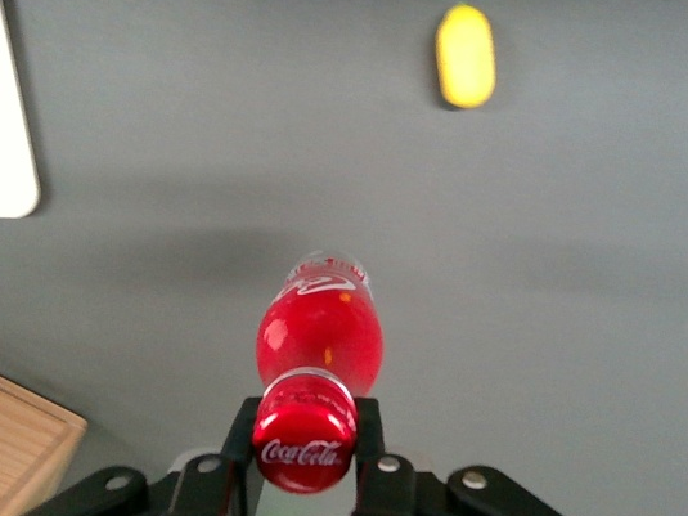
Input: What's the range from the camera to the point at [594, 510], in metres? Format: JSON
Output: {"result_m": 0.665}
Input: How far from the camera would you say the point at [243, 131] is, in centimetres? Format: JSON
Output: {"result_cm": 49.8}
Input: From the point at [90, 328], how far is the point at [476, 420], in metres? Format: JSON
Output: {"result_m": 0.484}
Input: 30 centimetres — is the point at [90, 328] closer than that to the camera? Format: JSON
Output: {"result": false}
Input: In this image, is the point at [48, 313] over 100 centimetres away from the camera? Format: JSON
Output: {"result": false}
